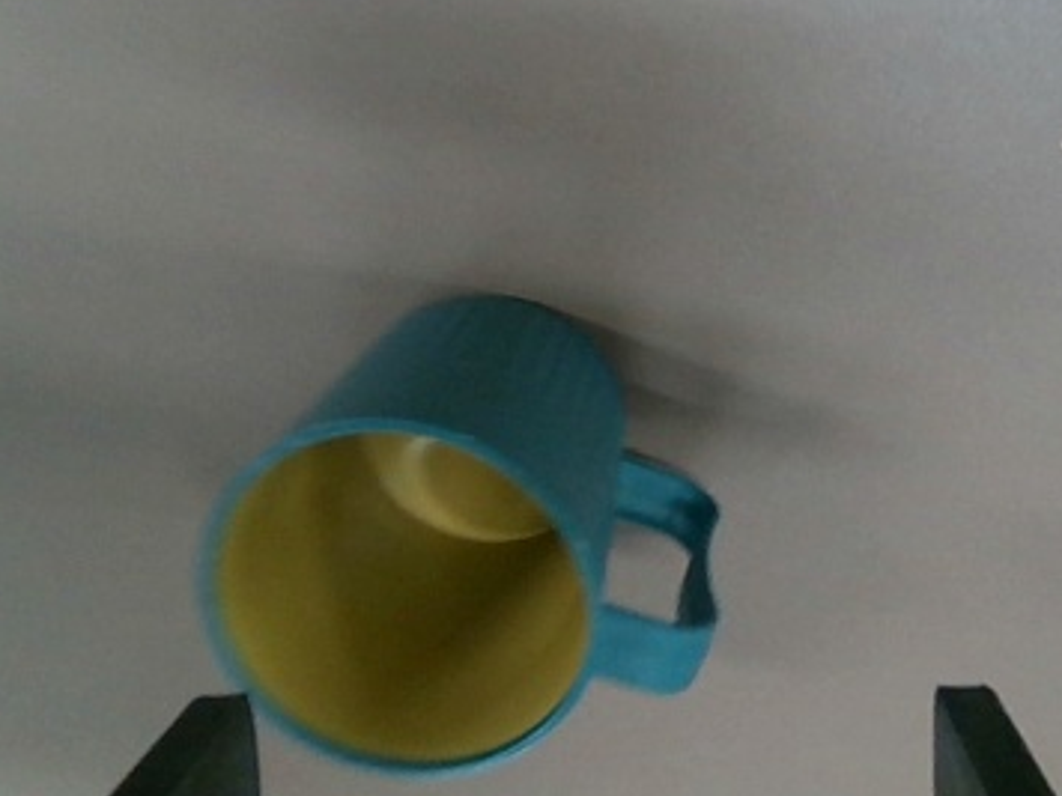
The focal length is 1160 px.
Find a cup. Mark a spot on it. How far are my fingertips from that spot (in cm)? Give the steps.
Where the fingertips would meet: at (596, 711), depth ≈ 16.4 cm
Cup: at (410, 612), depth ≈ 29.4 cm
Ahead = object depth - fingertip depth = 29.4 - 16.4 = 13.0 cm
Right of the fingertips ≈ -5.6 cm
Down from the fingertips ≈ 2.2 cm
Total distance = √(ahead² + right² + down²) = √(13.0² + (-5.6)² + 2.2²) = 14.3 cm
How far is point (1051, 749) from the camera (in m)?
0.34
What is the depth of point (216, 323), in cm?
31.9
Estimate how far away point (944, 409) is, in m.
0.31
